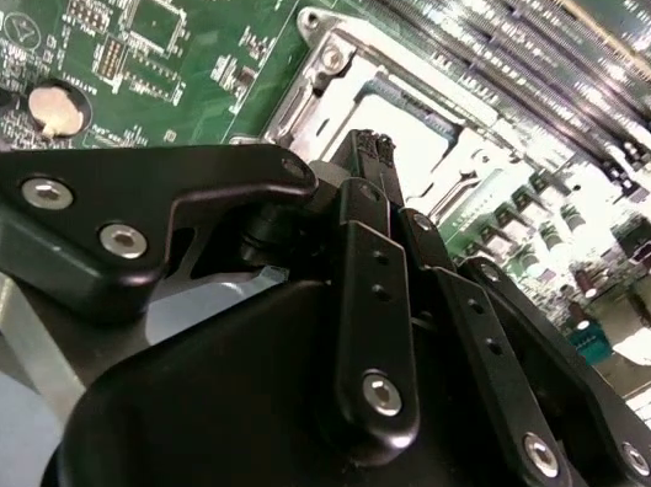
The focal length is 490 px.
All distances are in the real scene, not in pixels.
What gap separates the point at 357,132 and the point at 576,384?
10.1cm

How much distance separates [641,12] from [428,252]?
0.382 feet

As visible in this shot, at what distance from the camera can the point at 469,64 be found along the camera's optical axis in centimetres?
17.0

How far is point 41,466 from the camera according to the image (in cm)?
14.1

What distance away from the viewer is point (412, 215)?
0.134 metres

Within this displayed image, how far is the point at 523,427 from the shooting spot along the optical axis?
0.075 m

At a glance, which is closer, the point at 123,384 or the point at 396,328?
the point at 123,384

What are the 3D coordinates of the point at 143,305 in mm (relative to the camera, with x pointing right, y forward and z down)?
(-29, 76, 10)

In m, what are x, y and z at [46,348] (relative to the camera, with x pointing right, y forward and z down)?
(-0.040, 0.070, 0.015)

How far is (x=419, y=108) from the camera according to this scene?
0.591 ft

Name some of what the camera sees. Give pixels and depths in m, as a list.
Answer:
- cover [342, 65]: 0.169 m

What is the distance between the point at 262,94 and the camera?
0.182 m

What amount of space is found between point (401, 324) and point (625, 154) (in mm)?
148

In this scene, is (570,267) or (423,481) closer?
(423,481)

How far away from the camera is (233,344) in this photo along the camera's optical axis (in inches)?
2.86

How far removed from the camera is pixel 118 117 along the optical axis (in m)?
0.191

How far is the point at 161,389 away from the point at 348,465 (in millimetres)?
27

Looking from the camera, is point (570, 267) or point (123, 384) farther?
point (570, 267)
